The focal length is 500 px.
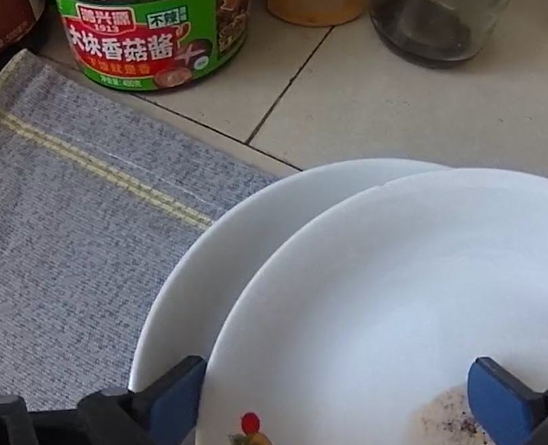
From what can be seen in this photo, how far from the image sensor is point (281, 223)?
0.163 meters

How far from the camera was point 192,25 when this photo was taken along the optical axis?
0.198 meters

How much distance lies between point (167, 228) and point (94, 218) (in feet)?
0.102

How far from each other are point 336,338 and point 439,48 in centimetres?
16.1

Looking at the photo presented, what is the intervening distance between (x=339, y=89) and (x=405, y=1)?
0.054 meters

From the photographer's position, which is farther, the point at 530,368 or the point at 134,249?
the point at 134,249

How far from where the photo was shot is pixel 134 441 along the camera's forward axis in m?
0.079

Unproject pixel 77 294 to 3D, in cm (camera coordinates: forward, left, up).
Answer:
(18.4, 7.6, -2.6)

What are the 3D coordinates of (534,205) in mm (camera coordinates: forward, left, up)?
(152, -85, 6)

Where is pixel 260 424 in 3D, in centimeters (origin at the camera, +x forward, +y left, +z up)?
(13.6, 0.5, -5.7)

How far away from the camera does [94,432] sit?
8.2cm

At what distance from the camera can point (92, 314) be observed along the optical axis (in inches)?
7.12

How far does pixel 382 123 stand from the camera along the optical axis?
0.229 metres

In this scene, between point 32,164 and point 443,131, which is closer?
point 32,164

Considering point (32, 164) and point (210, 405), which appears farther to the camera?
point (32, 164)

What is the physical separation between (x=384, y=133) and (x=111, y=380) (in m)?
0.156

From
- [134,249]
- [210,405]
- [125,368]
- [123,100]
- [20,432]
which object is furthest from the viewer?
[123,100]

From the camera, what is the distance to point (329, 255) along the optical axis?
150 mm

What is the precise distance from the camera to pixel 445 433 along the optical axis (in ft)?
0.466

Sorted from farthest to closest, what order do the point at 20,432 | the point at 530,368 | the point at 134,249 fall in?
1. the point at 134,249
2. the point at 530,368
3. the point at 20,432

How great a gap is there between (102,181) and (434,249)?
0.444ft

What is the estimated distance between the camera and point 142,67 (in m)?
0.211

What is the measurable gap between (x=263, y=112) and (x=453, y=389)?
14.3cm
